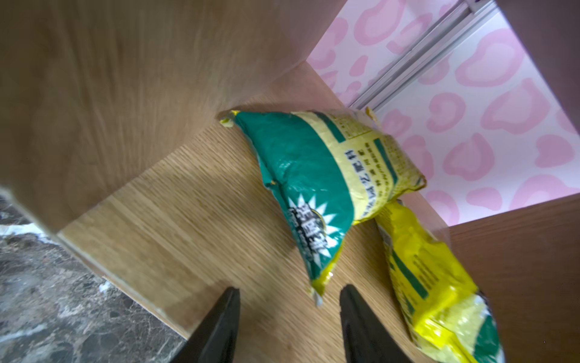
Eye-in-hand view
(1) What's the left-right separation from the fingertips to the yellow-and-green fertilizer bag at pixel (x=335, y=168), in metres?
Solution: 0.025 metres to the right
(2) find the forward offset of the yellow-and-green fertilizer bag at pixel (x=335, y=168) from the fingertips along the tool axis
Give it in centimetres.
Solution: 4.2 centimetres
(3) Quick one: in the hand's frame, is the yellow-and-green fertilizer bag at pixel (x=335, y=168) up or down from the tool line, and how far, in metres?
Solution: 0.044 metres up
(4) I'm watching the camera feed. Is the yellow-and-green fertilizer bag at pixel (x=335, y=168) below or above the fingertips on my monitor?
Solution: above
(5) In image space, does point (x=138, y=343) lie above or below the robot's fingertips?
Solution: below
